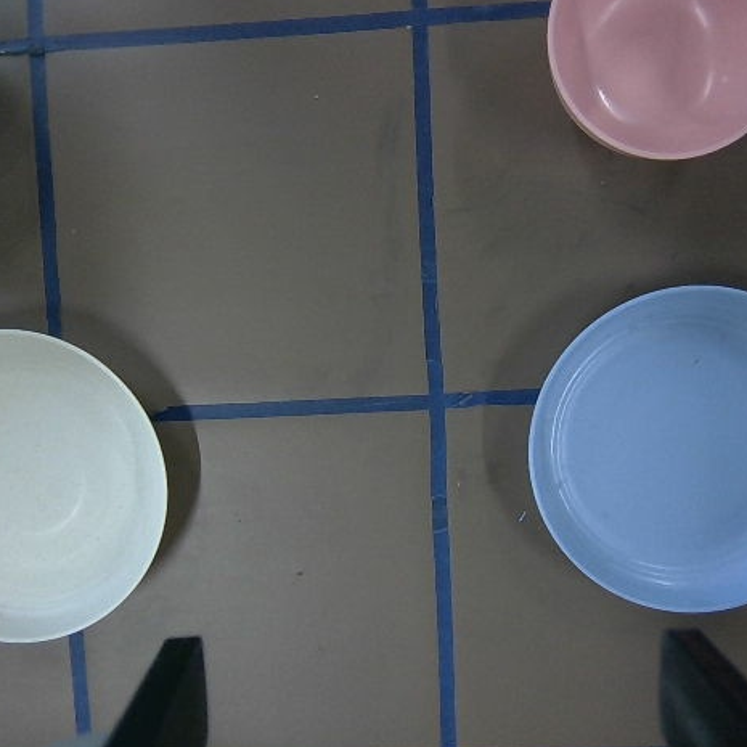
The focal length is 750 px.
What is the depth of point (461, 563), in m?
0.49
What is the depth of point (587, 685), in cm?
49.1
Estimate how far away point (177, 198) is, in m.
0.48
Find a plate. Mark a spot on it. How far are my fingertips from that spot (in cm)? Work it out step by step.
Where the fingertips would meet: pixel (427, 649), depth ≈ 16.0 cm
Plate: pixel (696, 428), depth ≈ 47.3 cm
Ahead = object depth − fingertip depth = 47.3 − 16.0 = 31.3 cm
Right of the fingertips ≈ 19.3 cm
Down from the fingertips ≈ -2.8 cm
Distance = √(ahead² + right² + down²) = √(31.3² + 19.3² + (-2.8)²) = 36.9 cm
